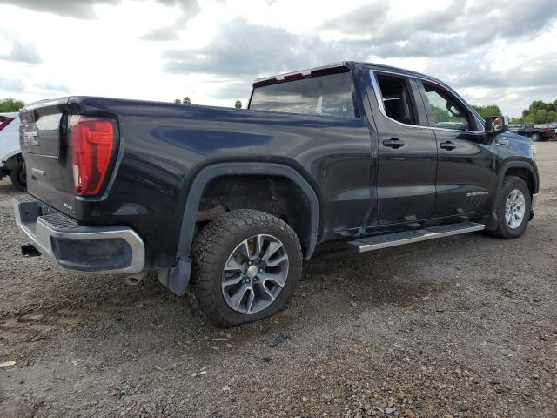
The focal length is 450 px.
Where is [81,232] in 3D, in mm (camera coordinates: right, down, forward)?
(-1108, 135, 2533)

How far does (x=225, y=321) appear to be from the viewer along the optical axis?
3.04 meters

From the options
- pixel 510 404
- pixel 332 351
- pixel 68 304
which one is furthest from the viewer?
pixel 68 304

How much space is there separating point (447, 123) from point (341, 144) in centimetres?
177

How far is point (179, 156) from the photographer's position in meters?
2.73

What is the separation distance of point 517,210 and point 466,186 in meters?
1.45

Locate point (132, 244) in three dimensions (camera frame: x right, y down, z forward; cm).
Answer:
(-85, 21, 262)

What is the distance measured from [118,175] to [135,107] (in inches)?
16.0

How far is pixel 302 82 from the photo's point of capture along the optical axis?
434 cm

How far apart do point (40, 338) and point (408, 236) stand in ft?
9.93

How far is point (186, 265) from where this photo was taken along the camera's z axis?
286 centimetres

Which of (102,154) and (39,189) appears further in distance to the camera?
(39,189)

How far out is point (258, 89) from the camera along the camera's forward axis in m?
4.94

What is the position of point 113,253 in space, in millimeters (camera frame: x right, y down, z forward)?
(-959, 261, 2621)

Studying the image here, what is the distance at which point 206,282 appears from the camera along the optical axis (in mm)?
2895

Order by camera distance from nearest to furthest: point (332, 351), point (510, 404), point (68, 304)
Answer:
point (510, 404) → point (332, 351) → point (68, 304)

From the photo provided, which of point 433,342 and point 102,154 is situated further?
point 433,342

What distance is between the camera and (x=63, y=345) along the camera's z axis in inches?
116

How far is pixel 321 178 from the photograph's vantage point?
3.43m

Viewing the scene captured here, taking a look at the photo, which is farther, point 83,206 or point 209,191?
point 209,191

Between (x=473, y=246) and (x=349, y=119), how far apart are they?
2.71 m

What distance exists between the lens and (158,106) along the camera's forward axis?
270 centimetres

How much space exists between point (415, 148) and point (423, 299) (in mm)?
1355
